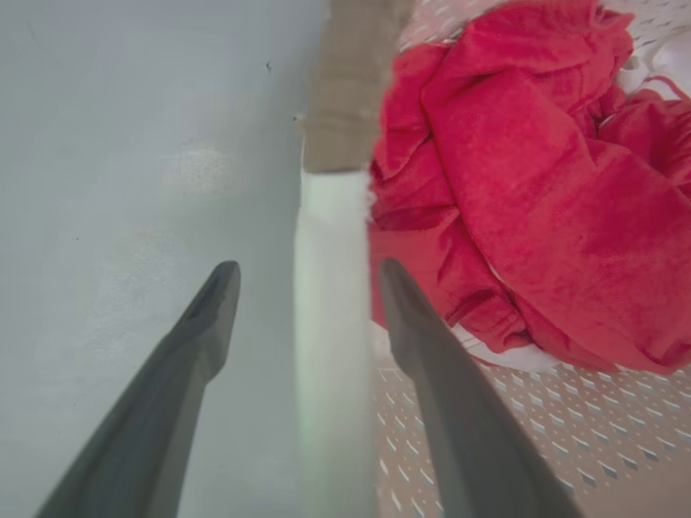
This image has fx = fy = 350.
the spot at pixel <604, 375>/the spot at pixel <597, 173> farther from lens: spot at pixel <604, 375>
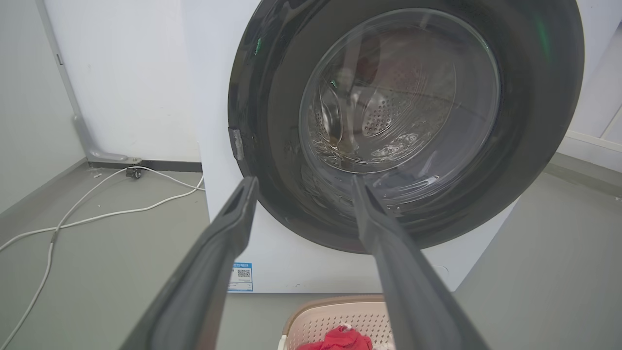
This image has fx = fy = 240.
the spot at pixel <377, 70>/the spot at pixel <254, 265> farther from lens: spot at pixel <254, 265>
